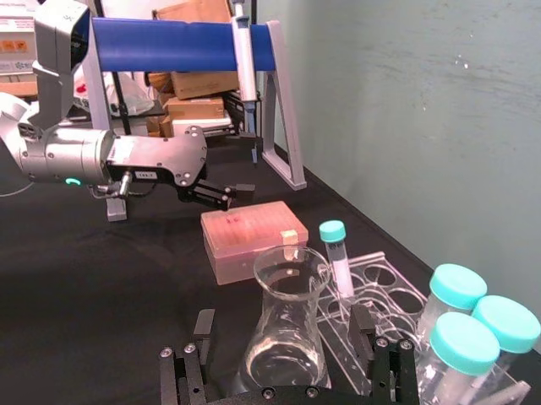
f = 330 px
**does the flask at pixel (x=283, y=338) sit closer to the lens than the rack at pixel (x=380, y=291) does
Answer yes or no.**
Yes

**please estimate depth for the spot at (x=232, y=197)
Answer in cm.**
Around 32.4 cm

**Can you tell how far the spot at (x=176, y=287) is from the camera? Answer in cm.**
Around 38.2 cm

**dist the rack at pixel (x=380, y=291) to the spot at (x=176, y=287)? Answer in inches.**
Around 8.9 in

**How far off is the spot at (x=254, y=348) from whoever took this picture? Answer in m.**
Around 0.227 m

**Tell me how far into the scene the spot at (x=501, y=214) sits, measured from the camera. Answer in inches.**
Around 27.2 in

